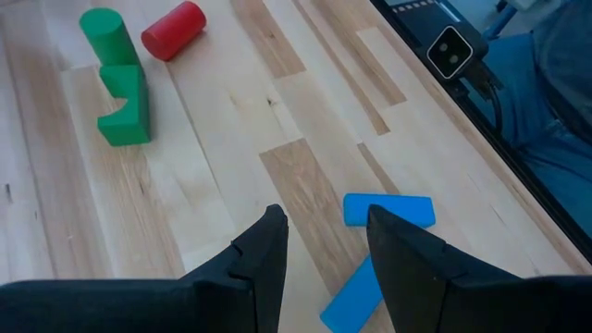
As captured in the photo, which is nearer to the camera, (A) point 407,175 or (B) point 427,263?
(B) point 427,263

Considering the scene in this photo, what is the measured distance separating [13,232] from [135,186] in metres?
0.081

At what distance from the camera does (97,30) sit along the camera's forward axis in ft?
0.727

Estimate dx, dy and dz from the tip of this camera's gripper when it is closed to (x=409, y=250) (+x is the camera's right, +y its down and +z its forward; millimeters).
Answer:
(17, 1, -37)

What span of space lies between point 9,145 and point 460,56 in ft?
1.359

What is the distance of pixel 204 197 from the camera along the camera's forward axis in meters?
0.239

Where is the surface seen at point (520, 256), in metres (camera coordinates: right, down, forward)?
(0.197, 0.077, 0.263)

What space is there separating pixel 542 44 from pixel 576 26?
0.213 ft

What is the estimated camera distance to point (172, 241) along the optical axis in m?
0.220

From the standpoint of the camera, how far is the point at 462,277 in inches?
2.30

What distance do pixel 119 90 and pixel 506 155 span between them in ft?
1.242

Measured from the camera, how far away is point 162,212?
22.9cm

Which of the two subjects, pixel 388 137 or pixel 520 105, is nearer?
pixel 388 137

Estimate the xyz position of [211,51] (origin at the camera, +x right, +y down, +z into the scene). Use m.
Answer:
(-0.091, -0.122, 0.308)

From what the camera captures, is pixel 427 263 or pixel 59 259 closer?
pixel 427 263

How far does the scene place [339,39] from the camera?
34.9cm

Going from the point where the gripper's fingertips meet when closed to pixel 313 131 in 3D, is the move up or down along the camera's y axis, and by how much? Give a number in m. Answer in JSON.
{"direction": "up", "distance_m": 0.055}

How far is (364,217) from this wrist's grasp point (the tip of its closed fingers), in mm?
138

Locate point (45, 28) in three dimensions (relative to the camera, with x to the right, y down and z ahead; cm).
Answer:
(-24.4, -13.6, 28.6)

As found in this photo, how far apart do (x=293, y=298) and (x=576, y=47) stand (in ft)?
2.340

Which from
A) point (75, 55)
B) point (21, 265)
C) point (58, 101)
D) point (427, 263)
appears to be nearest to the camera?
point (427, 263)

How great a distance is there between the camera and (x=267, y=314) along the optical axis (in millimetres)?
71

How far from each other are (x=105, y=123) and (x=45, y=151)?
0.061 metres

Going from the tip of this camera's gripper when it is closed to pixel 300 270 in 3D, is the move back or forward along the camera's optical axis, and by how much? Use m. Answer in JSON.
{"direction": "forward", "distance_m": 0.117}

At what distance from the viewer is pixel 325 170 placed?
269 mm

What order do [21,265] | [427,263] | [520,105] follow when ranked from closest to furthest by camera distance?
[427,263] < [21,265] < [520,105]

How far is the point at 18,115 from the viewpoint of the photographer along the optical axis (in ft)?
0.797
